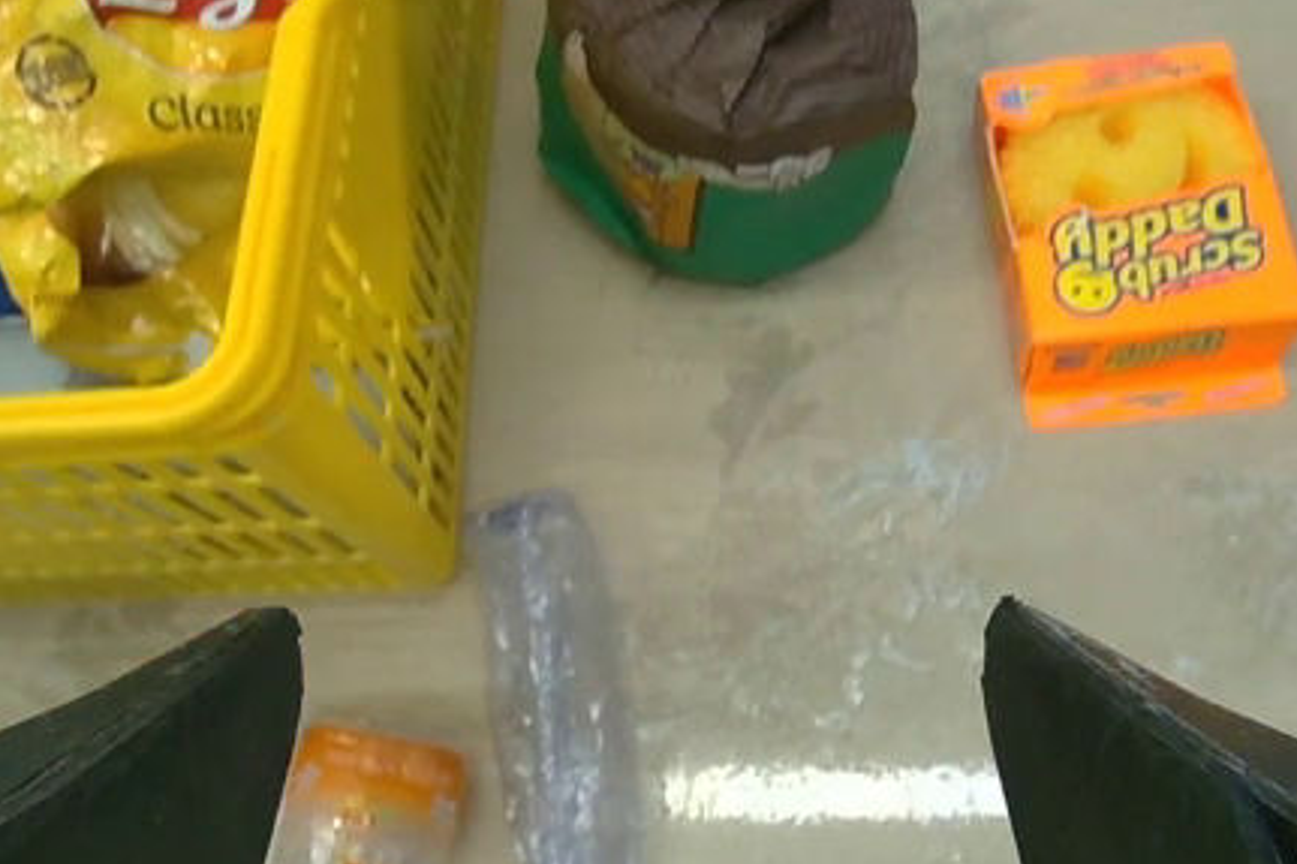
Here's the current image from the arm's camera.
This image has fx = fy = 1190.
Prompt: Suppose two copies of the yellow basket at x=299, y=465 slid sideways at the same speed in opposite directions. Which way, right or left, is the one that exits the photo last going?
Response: right

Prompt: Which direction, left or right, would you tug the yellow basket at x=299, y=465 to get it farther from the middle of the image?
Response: left

